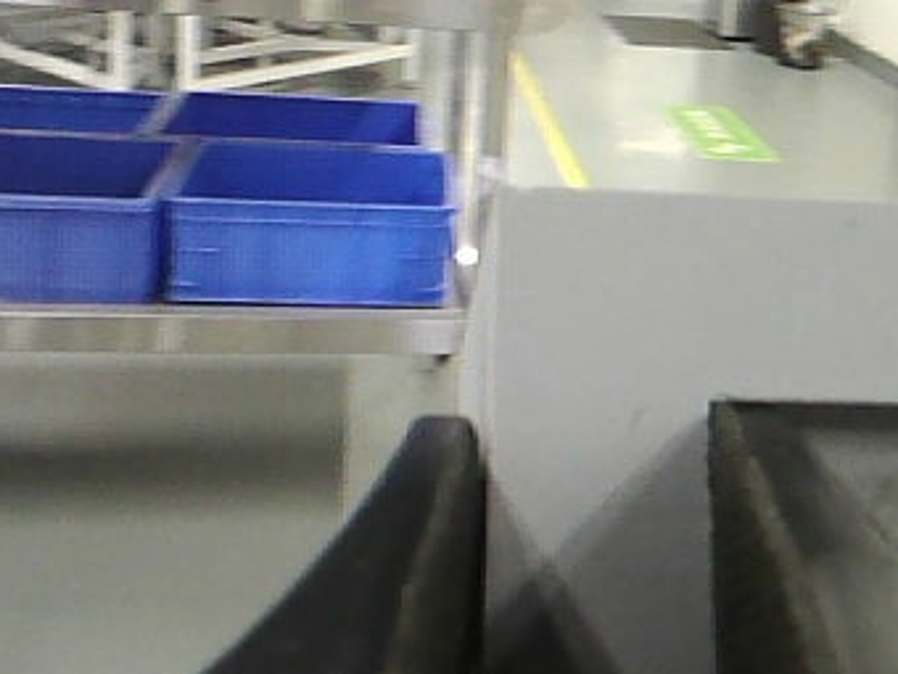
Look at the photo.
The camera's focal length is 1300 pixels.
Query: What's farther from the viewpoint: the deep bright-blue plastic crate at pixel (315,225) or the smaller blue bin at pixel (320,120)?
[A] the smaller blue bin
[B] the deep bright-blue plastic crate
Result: [A] the smaller blue bin
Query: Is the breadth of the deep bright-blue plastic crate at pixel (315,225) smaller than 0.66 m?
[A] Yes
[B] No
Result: [A] Yes
